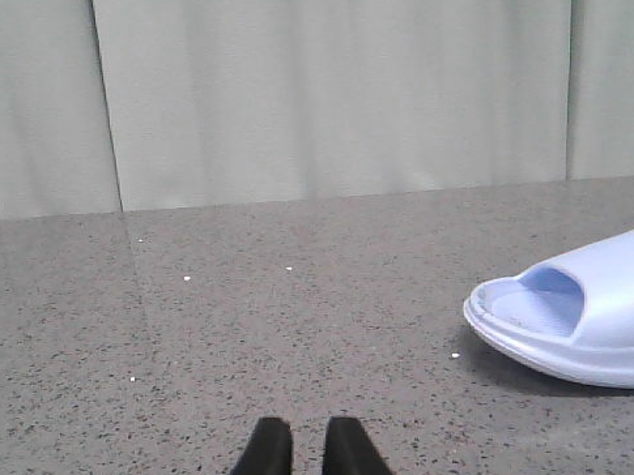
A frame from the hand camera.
* **fingertip distance (the slipper @ <626, 309>):** 8.6 inches
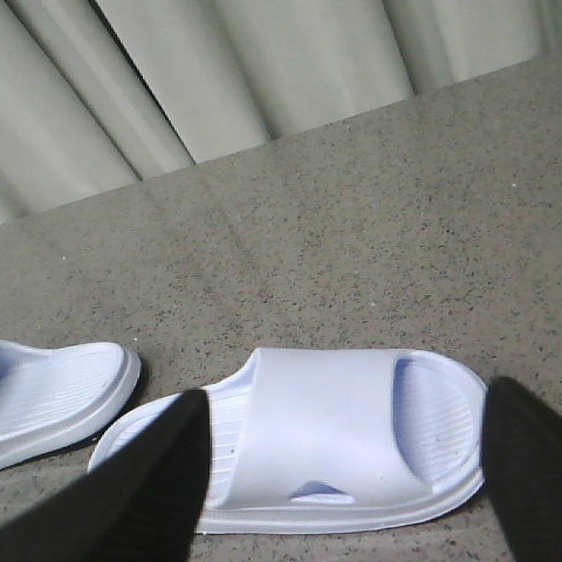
* **fingertip distance (the slipper @ <351, 439>):** 6.7 inches
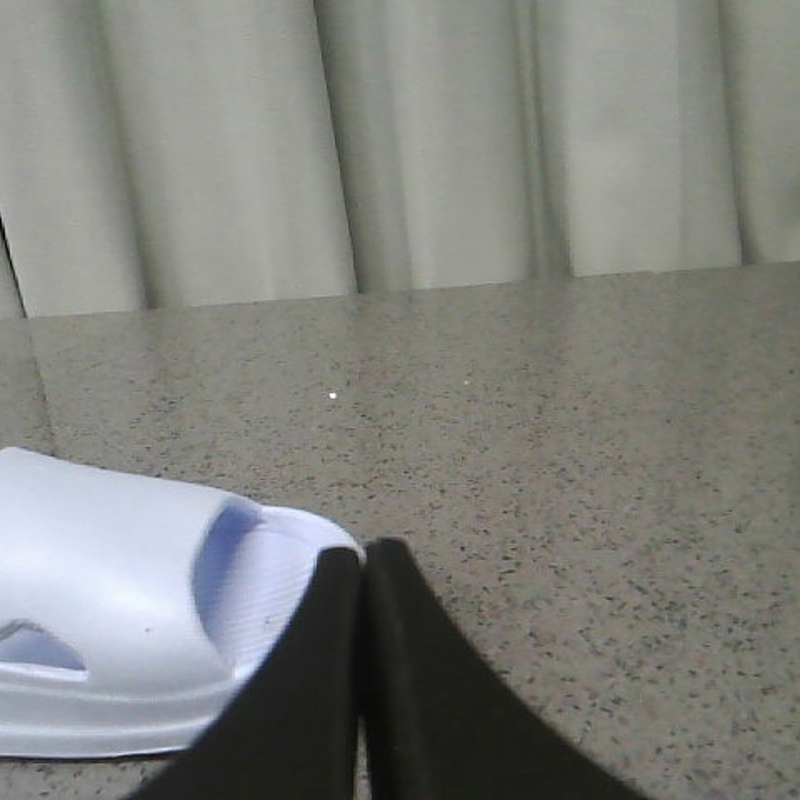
* **fingertip distance (the slipper @ <64, 609>):** 5.2 inches
